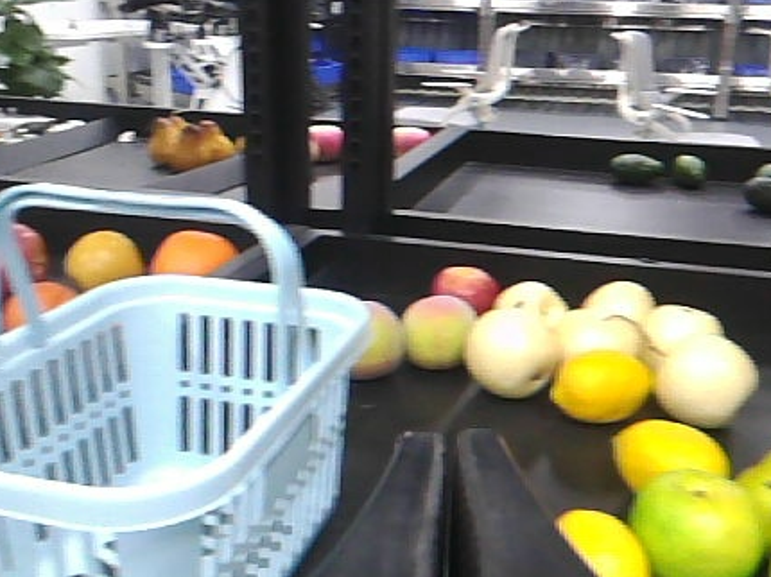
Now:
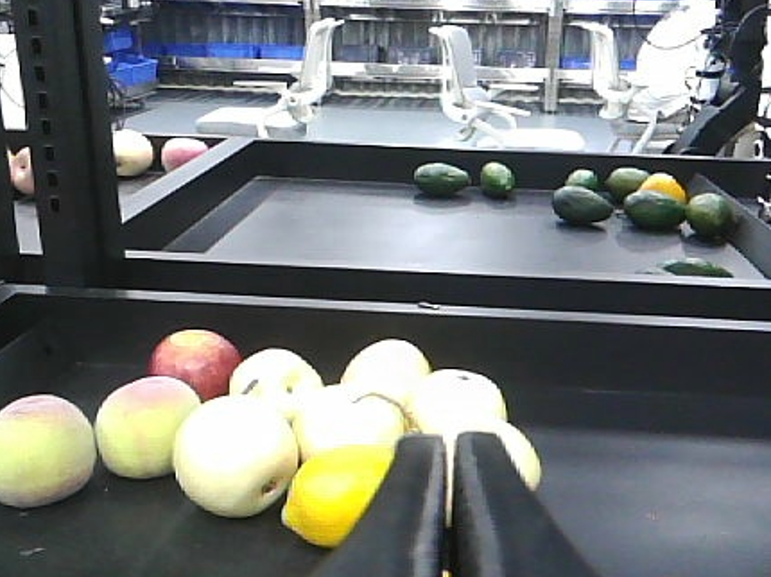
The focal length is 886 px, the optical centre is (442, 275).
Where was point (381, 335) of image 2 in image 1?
[614, 278]
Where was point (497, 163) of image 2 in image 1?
[689, 156]
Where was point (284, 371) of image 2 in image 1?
[541, 297]
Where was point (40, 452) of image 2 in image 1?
[372, 337]
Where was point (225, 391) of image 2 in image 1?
[488, 314]
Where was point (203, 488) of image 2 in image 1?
[490, 371]
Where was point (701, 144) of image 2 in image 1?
out of view
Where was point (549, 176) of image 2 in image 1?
[738, 170]
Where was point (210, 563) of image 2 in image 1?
[497, 424]
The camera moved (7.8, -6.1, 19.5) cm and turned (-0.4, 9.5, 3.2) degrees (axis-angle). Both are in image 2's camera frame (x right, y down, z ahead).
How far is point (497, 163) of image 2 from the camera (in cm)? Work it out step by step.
Match in image 1: (689, 156)
Lens distortion: small
Corrected for the turn = (689, 156) rotated by (0.4, -9.5, -3.2) degrees = (530, 144)
Parallax in x = 530 - 497 = 33 px
Pixels from centre = 530 - 442 = 88 px
Depth = (focal length · move right - pixels from centre · move ahead) / parallax = (886 · 7.8 - 88 · 19.5) / 33 = (6910.8 - 1716) / 33 = 5194.8 / 33 = 157.4 cm
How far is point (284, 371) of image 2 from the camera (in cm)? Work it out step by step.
Match in image 1: (541, 297)
Lens distortion: small
Corrected for the turn = (541, 297) rotated by (0.4, -9.5, -3.2) degrees = (395, 289)
Parallax in x = 395 - 284 = 111 px
Pixels from centre = 395 - 442 = -47 px
Depth = (focal length · move right - pixels from centre · move ahead) / parallax = (886 · 7.8 - (-47) · 19.5) / 111 = (6910.8 - (-916.5)) / 111 = 7827.3 / 111 = 70.5 cm
